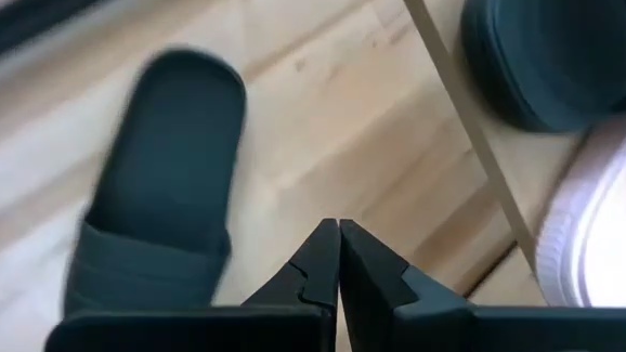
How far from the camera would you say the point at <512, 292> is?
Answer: 42.8 cm.
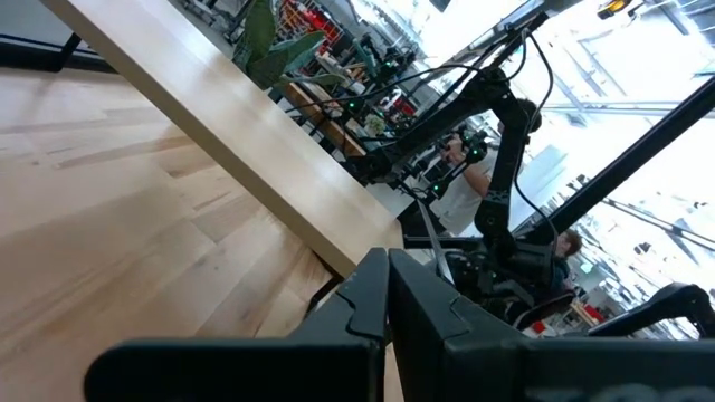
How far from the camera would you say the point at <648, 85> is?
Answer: 343.4 cm.
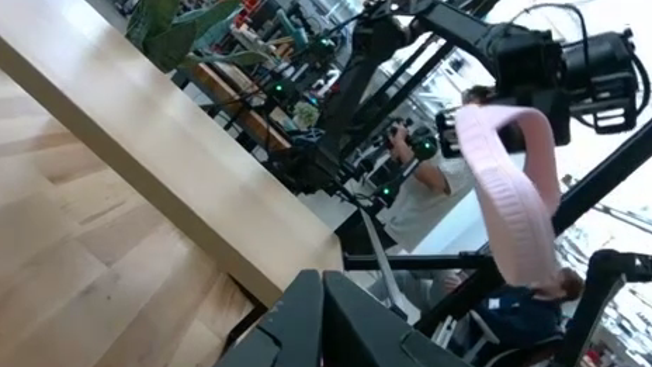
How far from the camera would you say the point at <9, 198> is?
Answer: 33.9 cm.
